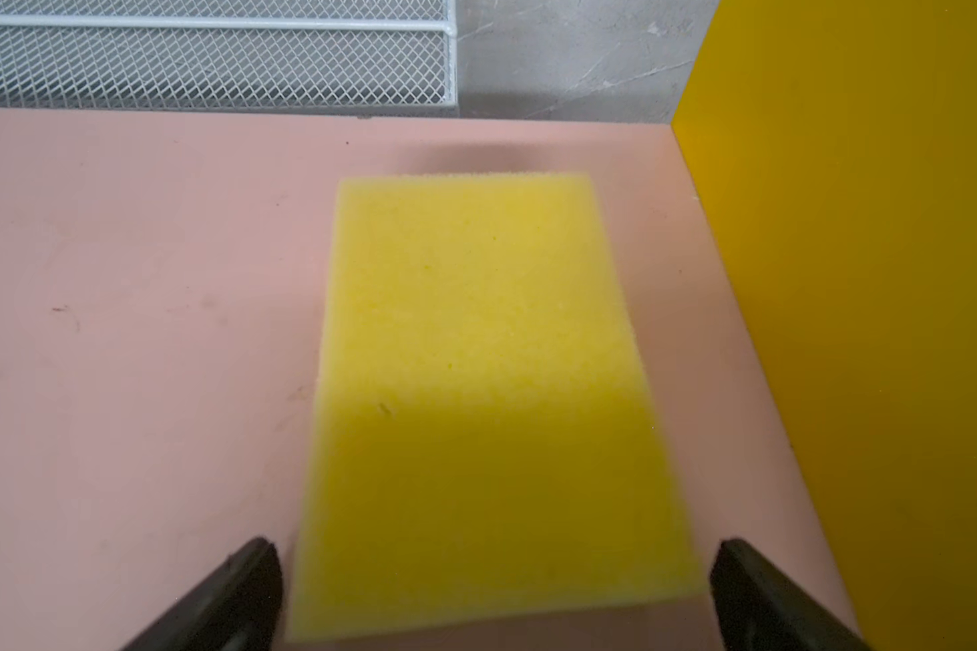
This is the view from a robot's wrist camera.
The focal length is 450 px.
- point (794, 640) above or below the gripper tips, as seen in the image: Below.
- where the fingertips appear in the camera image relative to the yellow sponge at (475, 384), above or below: Below.
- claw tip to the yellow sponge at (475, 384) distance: 34 mm.
